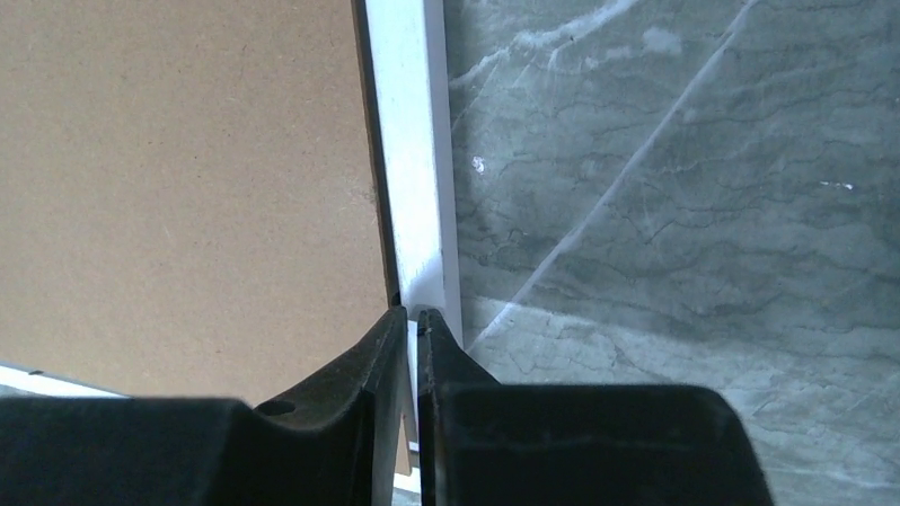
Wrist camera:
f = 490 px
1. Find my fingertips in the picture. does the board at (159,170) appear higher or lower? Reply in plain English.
The board at (159,170) is higher in the picture.
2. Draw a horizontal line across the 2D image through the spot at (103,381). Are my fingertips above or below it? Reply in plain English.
The fingertips appear above the spot at (103,381) in the 2D image.
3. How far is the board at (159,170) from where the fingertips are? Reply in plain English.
Distance from the claw tips to the board at (159,170) is estimated at 102 mm.
